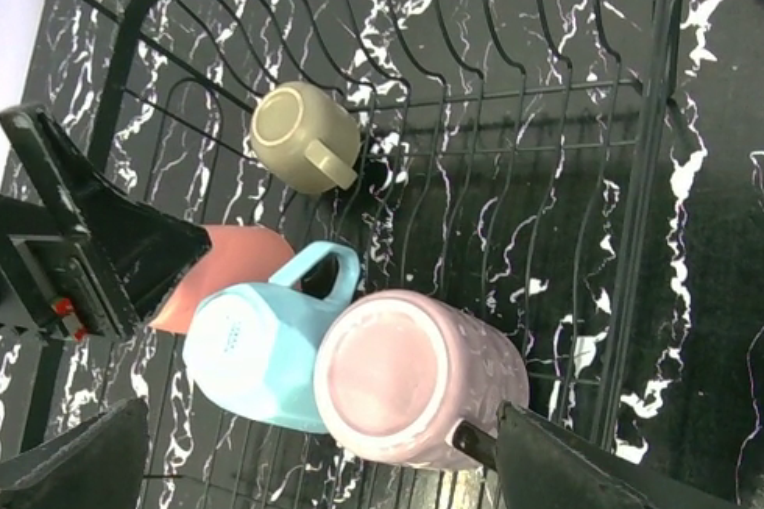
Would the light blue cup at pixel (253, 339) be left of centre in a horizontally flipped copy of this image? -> no
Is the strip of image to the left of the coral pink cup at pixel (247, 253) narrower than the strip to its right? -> yes
